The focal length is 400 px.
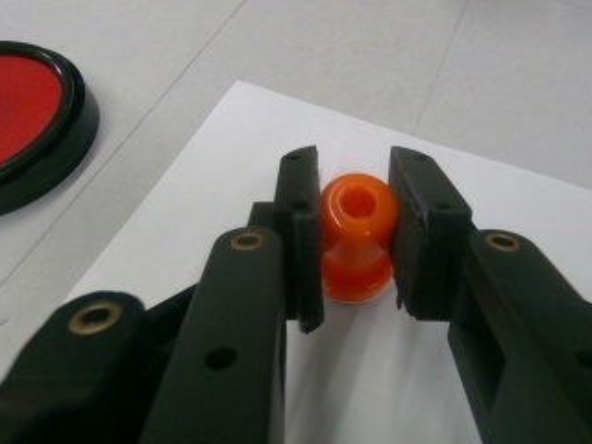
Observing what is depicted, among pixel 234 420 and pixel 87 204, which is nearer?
pixel 234 420

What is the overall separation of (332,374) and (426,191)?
0.171 ft

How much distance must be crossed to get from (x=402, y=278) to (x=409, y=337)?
0.025 metres

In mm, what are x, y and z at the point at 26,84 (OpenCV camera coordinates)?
(-91, -47, 142)

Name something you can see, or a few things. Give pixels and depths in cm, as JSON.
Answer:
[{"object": "small orange stamp", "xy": [356, 206], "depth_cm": 9.5}, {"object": "white paper sheet", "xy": [533, 217], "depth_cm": 11.9}]

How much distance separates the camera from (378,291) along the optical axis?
10.5 cm

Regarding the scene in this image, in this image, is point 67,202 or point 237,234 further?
point 67,202

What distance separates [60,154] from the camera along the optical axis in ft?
0.430

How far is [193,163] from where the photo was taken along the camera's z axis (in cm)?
13.7

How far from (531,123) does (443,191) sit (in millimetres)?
83

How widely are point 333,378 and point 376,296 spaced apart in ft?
0.077

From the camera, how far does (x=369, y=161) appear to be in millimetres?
133

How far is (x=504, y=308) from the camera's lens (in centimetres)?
5.7

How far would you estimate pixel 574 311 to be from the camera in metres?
0.054

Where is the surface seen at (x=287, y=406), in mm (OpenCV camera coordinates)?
(-2, 45, 98)

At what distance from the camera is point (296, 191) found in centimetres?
8.1

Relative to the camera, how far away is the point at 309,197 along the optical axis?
0.080m

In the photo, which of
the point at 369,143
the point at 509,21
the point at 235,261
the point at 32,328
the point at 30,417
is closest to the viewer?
the point at 30,417
